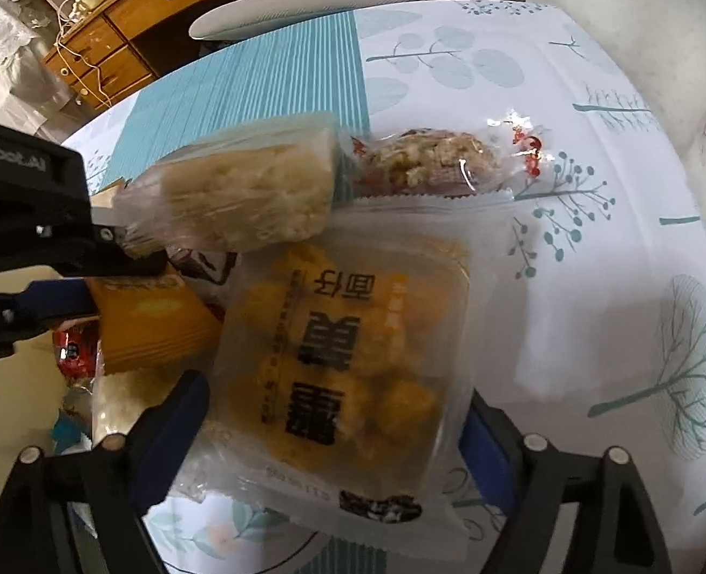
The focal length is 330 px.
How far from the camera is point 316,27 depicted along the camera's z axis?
0.211 m

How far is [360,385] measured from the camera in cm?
8.8

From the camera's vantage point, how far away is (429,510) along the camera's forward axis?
79 millimetres

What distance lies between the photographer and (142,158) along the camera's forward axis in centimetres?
20.5

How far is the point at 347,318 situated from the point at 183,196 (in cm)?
6.3

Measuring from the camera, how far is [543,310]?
0.122 meters

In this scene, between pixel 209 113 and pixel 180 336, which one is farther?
pixel 209 113

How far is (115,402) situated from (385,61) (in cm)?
24.8

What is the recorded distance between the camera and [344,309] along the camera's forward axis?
0.317ft

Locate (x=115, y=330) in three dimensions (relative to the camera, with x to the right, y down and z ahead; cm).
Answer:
(-7.3, 1.4, 8.3)

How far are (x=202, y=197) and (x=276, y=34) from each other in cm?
23.4

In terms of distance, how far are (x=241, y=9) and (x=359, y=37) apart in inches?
5.48

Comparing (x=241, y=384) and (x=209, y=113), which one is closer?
(x=241, y=384)

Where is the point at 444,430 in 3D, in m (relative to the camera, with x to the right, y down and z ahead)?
(0.026, 0.040, 0.084)

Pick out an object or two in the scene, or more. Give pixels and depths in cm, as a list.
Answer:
- rice cake pack (248, 193): 8.9 cm
- nut bar (436, 160): 11.9 cm

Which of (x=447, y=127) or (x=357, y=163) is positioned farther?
(x=447, y=127)

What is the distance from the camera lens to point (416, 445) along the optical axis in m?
0.082

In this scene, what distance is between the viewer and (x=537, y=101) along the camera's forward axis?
152 millimetres
